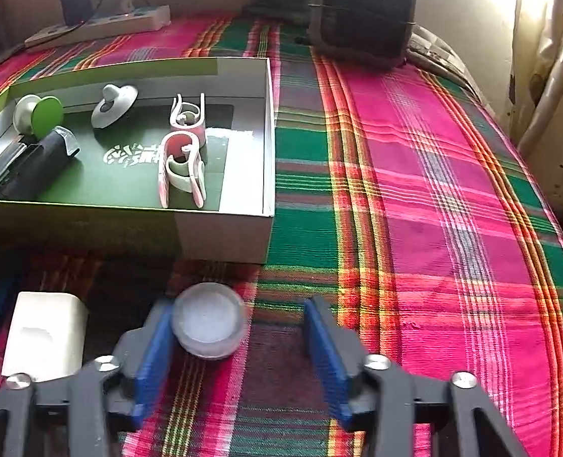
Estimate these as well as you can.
camera-to-spot at (228, 62) distance (m) = 0.199
the spot at (390, 42) → the spot at (233, 216) length (m) = 0.297
direct distance the spot at (201, 439)–the spot at (354, 63) (m) = 0.363
dist the spot at (16, 120) to the spot at (8, 77) (m) = 0.243
the spot at (390, 42) behind the spot at (16, 120) (depth) (m) = 0.122
